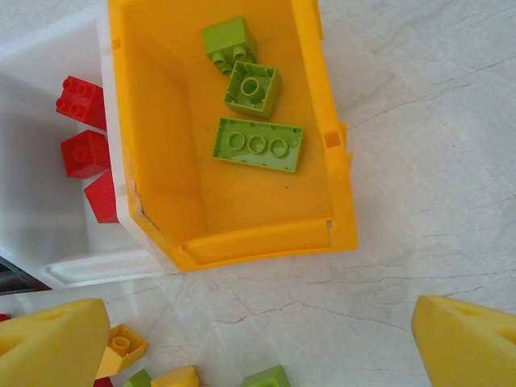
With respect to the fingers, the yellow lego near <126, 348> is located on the left.
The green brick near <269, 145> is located 14.8 cm from the end effector's fingertips.
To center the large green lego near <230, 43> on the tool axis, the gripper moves 1.9 cm left and 7.0 cm up.
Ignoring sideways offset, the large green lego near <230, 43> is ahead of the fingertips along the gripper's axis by 17.3 cm.
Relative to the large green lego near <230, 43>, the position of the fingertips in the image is lower.
